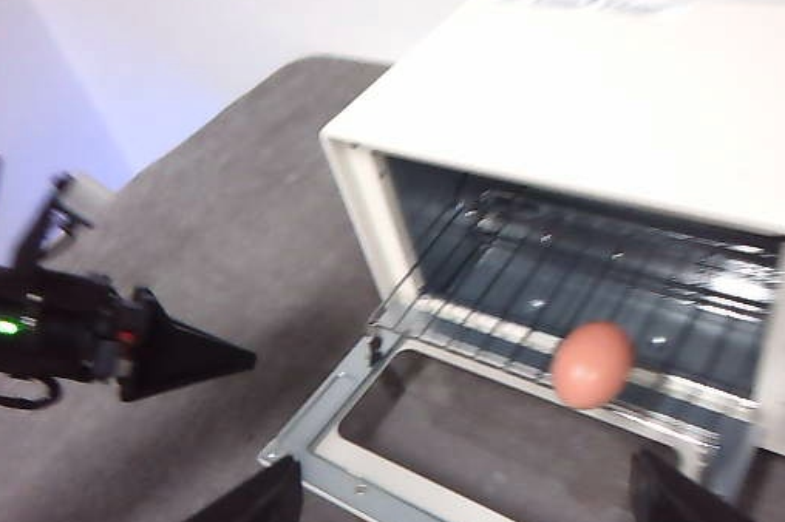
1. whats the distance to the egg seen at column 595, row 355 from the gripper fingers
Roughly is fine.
~31 cm
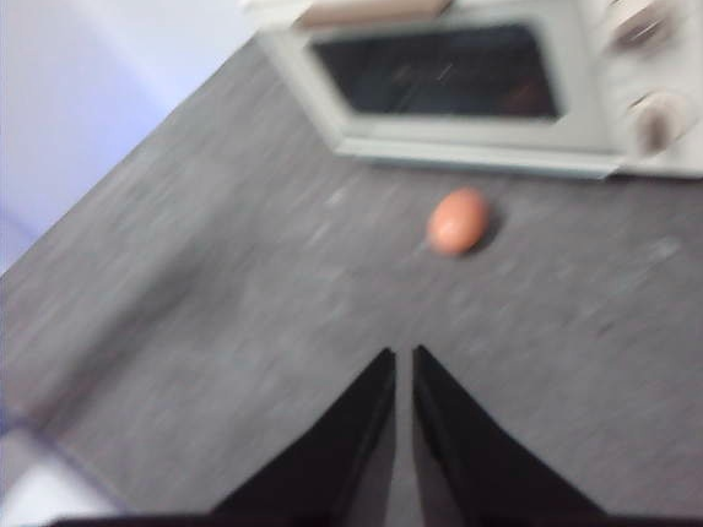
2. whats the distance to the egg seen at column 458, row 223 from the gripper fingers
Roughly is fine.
~32 cm
